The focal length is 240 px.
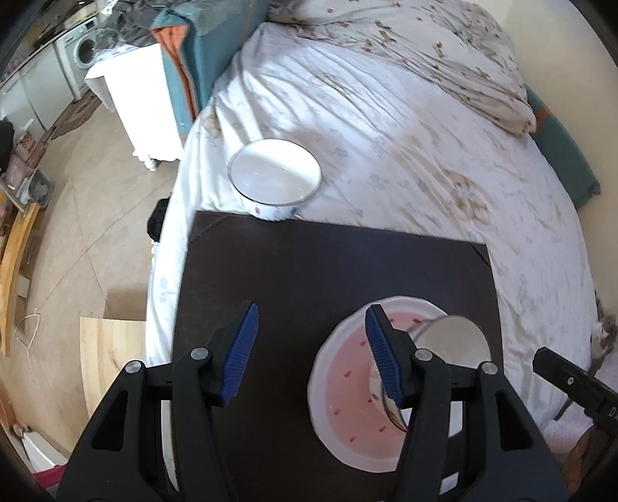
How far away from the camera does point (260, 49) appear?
0.518 metres

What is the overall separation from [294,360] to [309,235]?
6.04 inches

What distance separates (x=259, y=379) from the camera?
222 mm

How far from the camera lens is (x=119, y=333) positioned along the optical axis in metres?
0.457

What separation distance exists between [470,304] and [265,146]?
384mm

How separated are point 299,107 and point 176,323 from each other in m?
0.415

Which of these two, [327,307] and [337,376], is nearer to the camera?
[337,376]

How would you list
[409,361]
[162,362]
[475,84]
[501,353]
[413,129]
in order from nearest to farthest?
[409,361] → [162,362] → [501,353] → [413,129] → [475,84]

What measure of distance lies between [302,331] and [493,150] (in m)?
0.721

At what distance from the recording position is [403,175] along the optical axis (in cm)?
38.5

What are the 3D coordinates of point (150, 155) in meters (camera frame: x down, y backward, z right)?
(-0.370, -0.743, -0.644)

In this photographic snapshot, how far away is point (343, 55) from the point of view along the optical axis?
619mm

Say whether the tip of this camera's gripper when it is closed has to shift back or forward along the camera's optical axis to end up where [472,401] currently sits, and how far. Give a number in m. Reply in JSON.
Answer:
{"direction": "back", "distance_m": 0.075}

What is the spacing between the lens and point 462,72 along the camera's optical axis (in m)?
0.601

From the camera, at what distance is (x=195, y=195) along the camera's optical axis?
11.57 inches

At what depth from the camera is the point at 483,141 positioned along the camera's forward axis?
516 mm

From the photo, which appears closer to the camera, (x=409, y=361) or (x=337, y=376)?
(x=409, y=361)

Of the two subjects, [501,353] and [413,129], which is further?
[413,129]

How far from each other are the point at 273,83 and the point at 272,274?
0.414 m

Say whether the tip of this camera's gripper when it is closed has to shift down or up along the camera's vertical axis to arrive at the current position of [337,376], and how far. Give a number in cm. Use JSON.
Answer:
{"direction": "down", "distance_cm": 9.4}

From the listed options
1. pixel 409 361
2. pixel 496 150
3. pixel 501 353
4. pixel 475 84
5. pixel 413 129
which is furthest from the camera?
pixel 475 84

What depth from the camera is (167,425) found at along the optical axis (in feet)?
0.561

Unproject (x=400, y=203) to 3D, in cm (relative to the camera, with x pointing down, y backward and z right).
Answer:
(-7.1, -35.8, 14.3)

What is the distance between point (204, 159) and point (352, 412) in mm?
381

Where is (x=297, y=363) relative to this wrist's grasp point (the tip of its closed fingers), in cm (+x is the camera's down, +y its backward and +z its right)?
(9.1, -10.6, -1.5)

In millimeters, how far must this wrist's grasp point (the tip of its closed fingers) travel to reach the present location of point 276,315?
137

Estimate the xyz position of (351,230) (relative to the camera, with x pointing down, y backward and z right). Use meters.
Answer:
(-0.023, -0.320, 0.055)
